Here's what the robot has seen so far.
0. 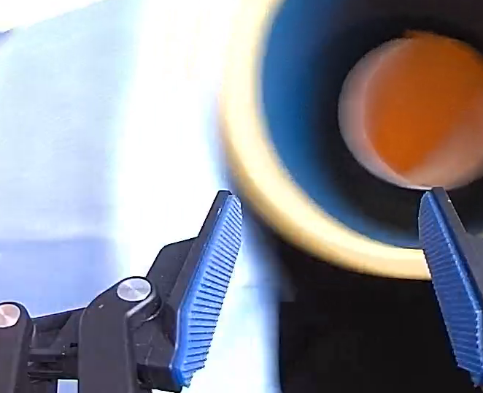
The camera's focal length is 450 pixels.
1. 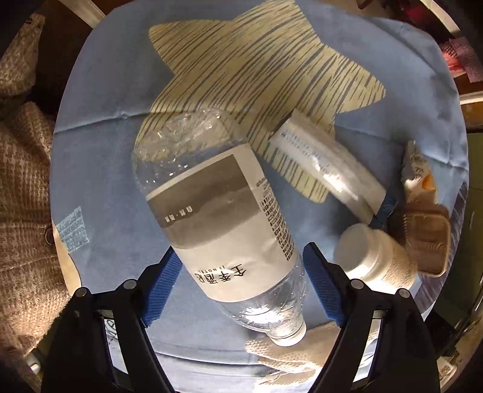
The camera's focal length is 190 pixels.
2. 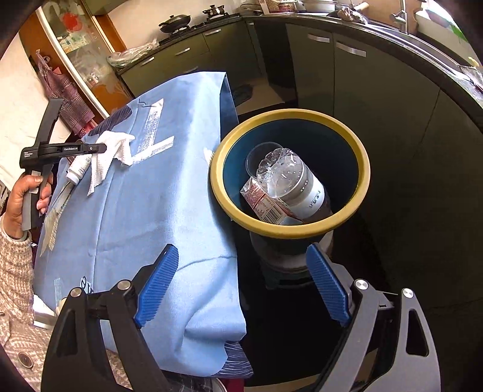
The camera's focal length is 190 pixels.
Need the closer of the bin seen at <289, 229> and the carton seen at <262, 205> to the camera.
The bin is closest.
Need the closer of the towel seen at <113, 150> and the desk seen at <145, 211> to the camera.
The desk is closest.
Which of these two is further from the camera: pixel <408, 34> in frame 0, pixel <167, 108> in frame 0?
Pixel <408, 34> in frame 0 lies farther out.
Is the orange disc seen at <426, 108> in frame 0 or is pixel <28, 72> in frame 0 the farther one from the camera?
The orange disc seen at <426, 108> in frame 0 is more distant.
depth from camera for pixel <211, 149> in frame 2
Roughly 0.300 meters from the viewpoint.
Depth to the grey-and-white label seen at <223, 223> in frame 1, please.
Looks like 0.079 meters.
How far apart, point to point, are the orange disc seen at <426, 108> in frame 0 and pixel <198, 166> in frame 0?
Close to 0.211 meters.
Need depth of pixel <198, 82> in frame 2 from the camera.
0.367 meters from the camera.
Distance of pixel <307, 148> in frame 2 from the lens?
Close to 0.325 meters.
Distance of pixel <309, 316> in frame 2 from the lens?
Somewhere near 0.612 meters.
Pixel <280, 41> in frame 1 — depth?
I'd estimate 0.120 meters.
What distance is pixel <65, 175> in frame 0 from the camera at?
Roughly 0.219 meters.
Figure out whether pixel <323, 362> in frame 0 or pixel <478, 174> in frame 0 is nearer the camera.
Pixel <478, 174> in frame 0 is closer.
